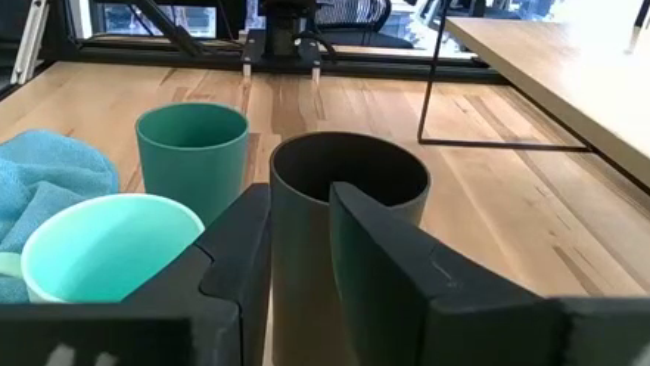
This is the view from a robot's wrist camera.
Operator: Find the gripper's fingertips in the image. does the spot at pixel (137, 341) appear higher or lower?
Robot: The spot at pixel (137, 341) is lower in the image.
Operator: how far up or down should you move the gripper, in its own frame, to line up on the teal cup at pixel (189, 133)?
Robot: For the arm to point straight at the teal cup at pixel (189, 133), its up/down shift in the tool frame is 8.6 cm down.
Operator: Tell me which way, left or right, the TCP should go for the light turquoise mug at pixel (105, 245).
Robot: It's left for the light turquoise mug at pixel (105, 245).
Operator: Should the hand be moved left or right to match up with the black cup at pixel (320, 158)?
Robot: Right!
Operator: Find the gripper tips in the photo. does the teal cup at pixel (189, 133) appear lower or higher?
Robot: In the photo, the teal cup at pixel (189, 133) appears higher than the gripper tips.
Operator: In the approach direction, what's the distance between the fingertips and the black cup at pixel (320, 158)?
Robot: Looks like 14.6 cm.
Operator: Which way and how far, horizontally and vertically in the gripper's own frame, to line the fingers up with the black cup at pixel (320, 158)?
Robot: To center the black cup at pixel (320, 158) on the tool axis, the gripper moves 2.3 cm right and 5.7 cm down.
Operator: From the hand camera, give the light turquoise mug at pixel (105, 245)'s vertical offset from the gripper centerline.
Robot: It's 10.6 cm down.
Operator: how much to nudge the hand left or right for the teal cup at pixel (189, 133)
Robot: 6.6 cm left, more or less.
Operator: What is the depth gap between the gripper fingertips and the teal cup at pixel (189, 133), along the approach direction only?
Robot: 25.4 cm.
